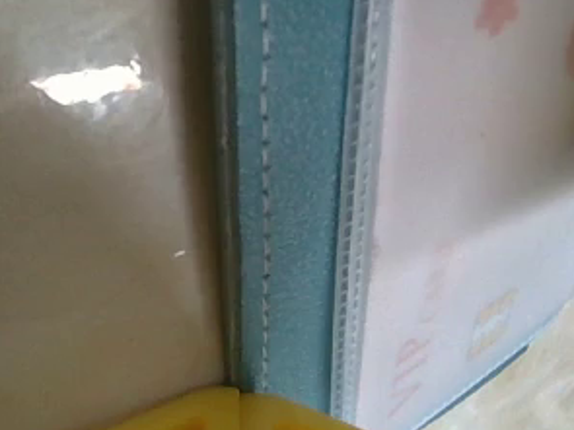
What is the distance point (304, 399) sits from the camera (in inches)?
3.88

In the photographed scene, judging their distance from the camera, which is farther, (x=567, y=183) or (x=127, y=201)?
(x=567, y=183)

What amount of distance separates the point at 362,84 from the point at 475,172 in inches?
1.05

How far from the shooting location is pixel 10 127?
0.06 meters

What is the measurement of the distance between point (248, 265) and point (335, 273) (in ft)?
0.04

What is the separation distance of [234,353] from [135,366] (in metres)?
0.01

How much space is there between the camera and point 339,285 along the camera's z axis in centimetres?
8.7

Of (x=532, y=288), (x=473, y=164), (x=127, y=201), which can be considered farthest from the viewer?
(x=532, y=288)

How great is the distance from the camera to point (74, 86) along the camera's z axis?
0.06 metres

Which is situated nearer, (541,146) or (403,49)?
(403,49)

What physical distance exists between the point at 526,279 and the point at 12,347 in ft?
0.27

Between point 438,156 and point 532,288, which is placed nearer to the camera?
point 438,156

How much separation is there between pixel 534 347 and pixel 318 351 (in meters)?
0.08

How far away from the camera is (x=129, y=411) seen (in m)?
0.09

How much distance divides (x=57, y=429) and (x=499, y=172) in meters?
0.06

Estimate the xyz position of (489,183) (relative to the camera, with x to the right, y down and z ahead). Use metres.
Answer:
(0.025, -0.004, 0.095)

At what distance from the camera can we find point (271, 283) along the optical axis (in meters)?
0.08

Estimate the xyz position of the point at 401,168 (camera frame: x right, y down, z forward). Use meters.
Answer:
(0.012, -0.005, 0.081)

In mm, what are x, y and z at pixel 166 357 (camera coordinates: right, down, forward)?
(-13, 15, 84)

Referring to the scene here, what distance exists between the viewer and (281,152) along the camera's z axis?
0.07 meters

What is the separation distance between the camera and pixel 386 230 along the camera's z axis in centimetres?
8.7

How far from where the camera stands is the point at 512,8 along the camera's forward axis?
0.08 meters

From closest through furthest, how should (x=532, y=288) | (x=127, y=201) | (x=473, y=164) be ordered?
(x=127, y=201), (x=473, y=164), (x=532, y=288)
